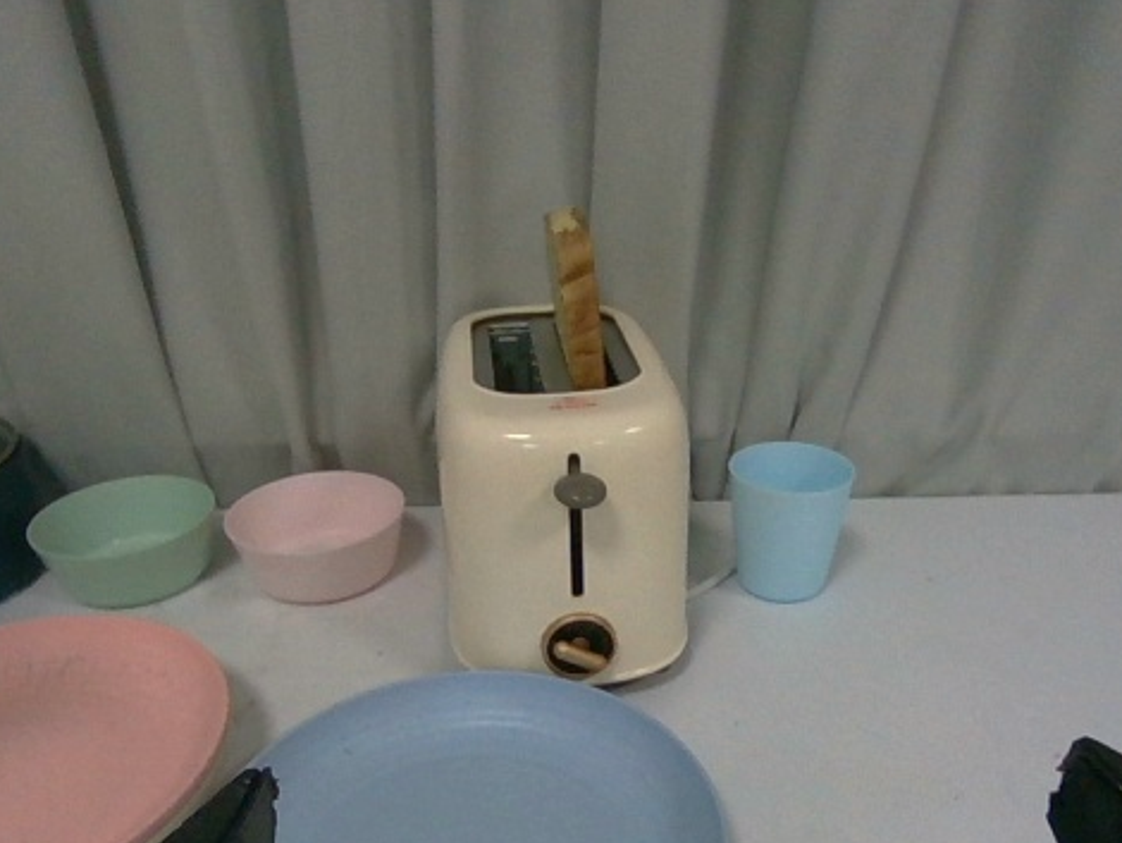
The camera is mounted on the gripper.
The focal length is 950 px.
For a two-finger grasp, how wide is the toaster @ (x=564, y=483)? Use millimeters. 126 mm.
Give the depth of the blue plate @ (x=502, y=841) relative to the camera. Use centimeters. 43.2 cm.
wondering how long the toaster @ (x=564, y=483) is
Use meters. 0.186 m.
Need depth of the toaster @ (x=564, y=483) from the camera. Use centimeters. 45.0 cm.
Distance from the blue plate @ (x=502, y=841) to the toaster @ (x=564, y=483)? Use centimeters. 16.7 cm.
